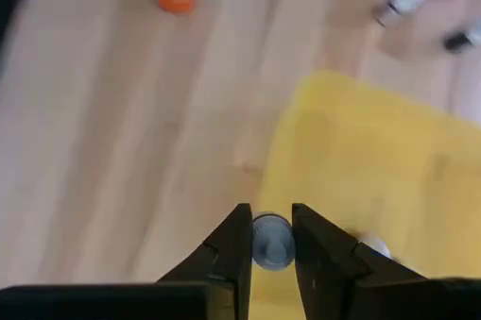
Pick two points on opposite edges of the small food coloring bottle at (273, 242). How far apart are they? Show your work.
Actual size: about 1.8 cm
Endpoints: (273, 213), (273, 270)
Size in pixels = 270 - 213 = 57 px
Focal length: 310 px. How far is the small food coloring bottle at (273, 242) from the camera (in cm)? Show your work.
Depth = focal length * actual size / size in pixels = 310 * 1.8 / 57 = 9.8 cm
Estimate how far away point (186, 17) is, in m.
0.25
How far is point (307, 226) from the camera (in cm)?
8.6
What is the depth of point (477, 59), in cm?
30.2
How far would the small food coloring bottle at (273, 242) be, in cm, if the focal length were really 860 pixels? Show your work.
Depth = focal length * actual size / size in pixels = 860 * 1.8 / 57 = 27.2 cm
